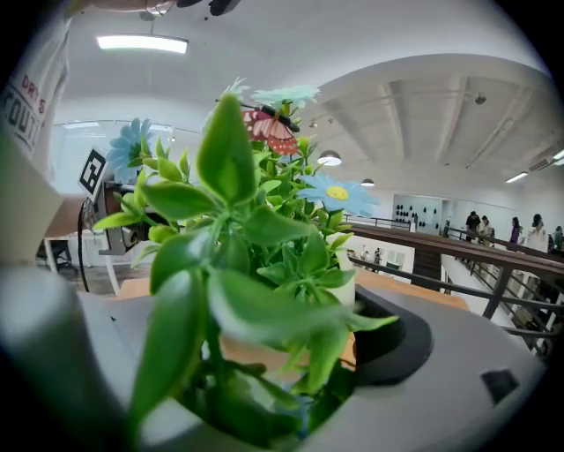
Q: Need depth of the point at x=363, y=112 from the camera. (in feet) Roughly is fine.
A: 8ft
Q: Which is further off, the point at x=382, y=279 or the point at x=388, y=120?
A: The point at x=388, y=120
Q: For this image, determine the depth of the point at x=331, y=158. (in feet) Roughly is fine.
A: 8ft
